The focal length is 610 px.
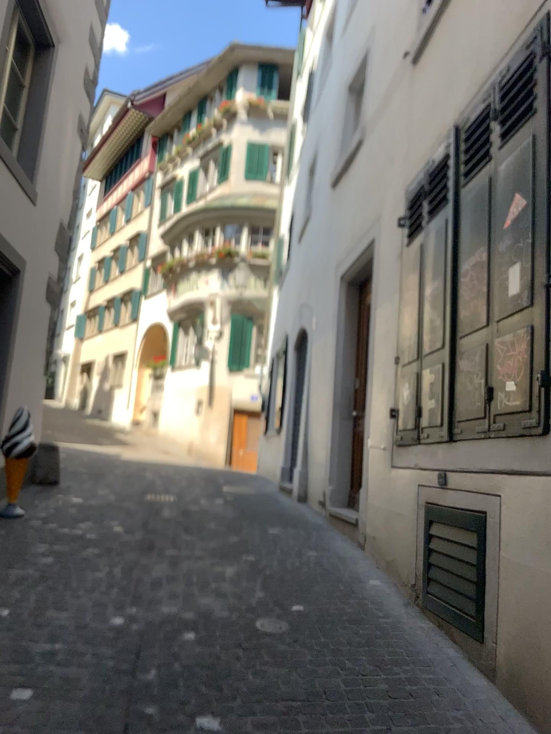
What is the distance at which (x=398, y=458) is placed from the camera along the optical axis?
4.47 m

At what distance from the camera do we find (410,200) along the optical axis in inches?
185

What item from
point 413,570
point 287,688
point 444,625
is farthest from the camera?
point 413,570

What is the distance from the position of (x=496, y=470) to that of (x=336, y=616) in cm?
132

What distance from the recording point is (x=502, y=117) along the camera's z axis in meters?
3.27

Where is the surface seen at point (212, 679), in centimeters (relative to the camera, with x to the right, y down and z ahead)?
(-29, 141, 276)

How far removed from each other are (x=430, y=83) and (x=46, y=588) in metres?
4.31

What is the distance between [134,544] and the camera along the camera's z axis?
4797mm

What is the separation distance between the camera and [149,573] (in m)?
4.16

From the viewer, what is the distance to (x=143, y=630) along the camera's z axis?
323cm

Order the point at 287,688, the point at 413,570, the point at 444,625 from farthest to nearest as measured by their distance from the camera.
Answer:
the point at 413,570, the point at 444,625, the point at 287,688

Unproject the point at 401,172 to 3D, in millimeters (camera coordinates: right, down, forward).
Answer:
(1012, -1561, 4973)

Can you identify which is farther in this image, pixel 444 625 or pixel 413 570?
pixel 413 570

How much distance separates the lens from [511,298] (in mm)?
2990

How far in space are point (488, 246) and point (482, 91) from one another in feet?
3.40

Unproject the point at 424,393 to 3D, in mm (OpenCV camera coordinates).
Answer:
(978, 184, 4062)

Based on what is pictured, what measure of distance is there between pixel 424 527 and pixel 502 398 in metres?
1.26

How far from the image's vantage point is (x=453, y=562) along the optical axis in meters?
3.43

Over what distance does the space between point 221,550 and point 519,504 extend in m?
2.71

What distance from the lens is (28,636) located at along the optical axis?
3021 millimetres

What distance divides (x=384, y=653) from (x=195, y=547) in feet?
6.98

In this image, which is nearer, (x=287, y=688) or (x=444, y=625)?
(x=287, y=688)
